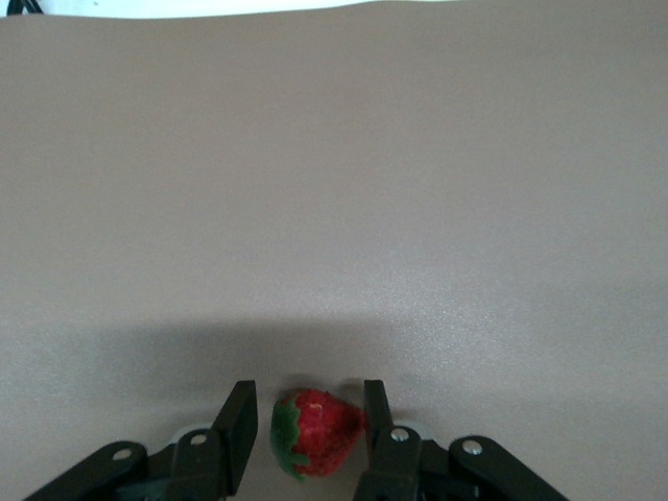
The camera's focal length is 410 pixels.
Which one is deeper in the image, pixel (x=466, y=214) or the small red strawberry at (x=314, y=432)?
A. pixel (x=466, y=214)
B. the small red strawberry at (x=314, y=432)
A.
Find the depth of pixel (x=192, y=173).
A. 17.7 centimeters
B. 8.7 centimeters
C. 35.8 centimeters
A.
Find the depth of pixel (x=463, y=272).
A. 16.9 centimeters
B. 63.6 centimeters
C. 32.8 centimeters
A.
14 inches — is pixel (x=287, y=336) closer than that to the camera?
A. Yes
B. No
A.
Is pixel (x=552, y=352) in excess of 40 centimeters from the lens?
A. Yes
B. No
B.
